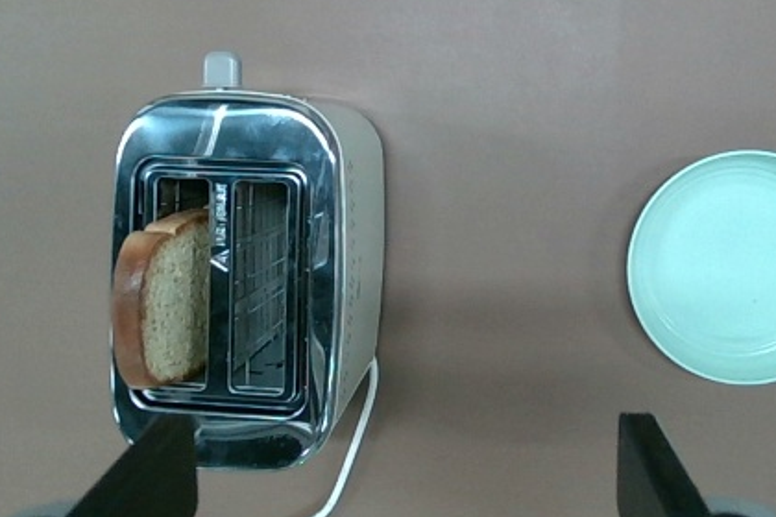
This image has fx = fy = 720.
i need the depth for the toaster seen at (339,242)
[cm] Roughly is fine. Answer in a sentence.

The toaster seen at (339,242) sits about 46 cm away.

Approach-axis distance from fingertips to the upright slice seen at (163,298), please. [cm] Roughly is fine. Tell me briefly.

Around 27 cm to go.

Is the toaster seen at (339,242) within 3 cm of the gripper's line of approach? Yes or no?

no

Tell me if the upright slice seen at (163,298) is further right than the fingers. Yes or no?

no

